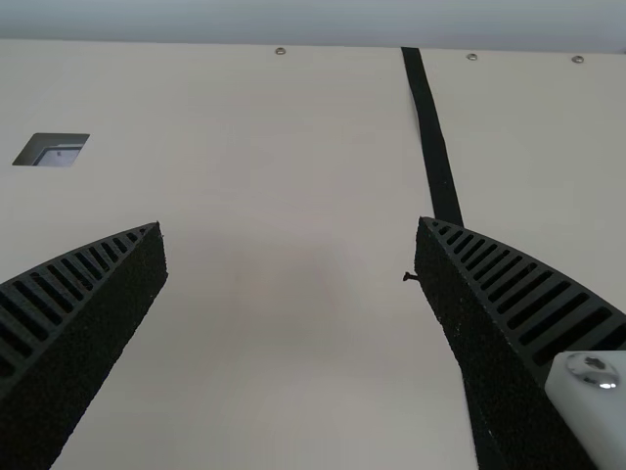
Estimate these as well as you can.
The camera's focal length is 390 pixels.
- The black strip located at [430, 136] is how far from the camera? In cm, please. A rough figure will do.
- 41 cm
- Pixel [466, 18] is how far from the camera? In cm, please. A rough figure will do.
- 52 cm
- Pixel [183, 89] is how far from the camera? In cm, please. A rough figure will do.
- 46 cm
- Pixel [446, 42] is how far from the camera? In cm, please. A rough figure will do.
- 54 cm
- Pixel [119, 67] is how far from the camera? In cm, please. A rough figure will do.
- 49 cm
